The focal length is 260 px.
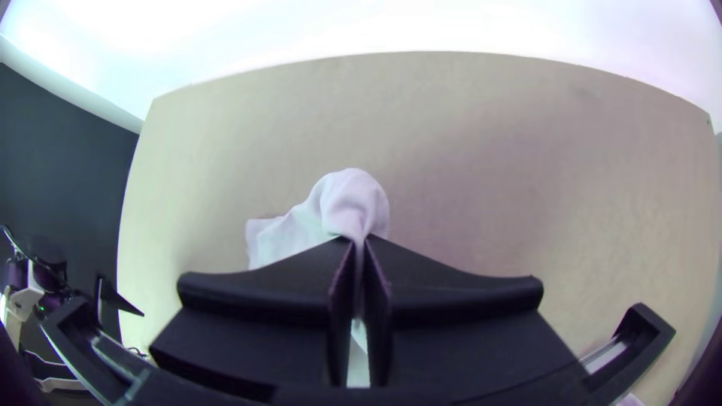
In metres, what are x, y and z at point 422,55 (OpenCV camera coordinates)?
(0.069, -0.128, 0.259)

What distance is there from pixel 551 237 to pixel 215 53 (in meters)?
0.513

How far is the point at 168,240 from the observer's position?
0.346m

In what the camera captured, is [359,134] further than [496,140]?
Yes

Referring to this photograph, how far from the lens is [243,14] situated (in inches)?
10.57

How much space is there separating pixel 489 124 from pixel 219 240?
0.341 metres

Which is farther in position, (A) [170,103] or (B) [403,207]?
(A) [170,103]

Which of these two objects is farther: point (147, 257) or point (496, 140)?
point (147, 257)

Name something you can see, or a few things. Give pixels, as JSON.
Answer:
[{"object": "t-shirt", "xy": [349, 200]}]

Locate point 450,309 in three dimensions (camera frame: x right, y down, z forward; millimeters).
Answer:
(15, 23, 36)

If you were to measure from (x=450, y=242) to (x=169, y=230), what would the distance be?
432 millimetres

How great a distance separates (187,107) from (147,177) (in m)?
0.193

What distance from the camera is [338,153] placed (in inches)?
10.36

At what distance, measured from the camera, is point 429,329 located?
3.8cm

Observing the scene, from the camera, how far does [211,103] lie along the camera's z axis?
15.10 inches

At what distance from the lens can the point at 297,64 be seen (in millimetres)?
324

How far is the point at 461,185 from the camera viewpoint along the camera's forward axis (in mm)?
211

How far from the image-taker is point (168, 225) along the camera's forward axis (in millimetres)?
354
